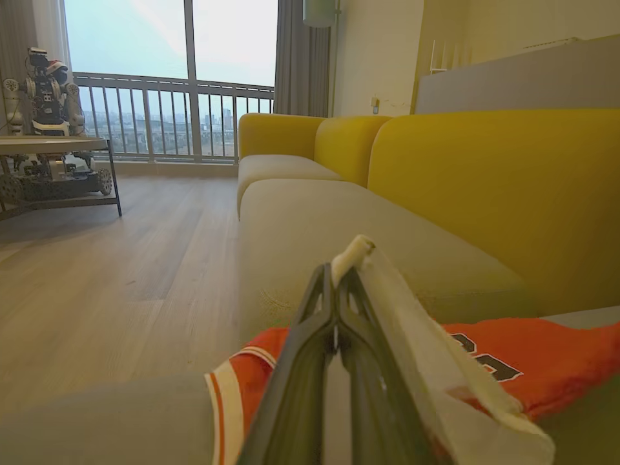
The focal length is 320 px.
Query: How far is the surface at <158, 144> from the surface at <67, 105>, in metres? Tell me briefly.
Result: 1.25m or so.
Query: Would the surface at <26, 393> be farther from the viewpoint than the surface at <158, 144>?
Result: no
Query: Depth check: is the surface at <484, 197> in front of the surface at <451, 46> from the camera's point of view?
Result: yes
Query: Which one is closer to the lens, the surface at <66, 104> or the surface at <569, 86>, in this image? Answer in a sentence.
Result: It looks like the surface at <569, 86> is nearer.
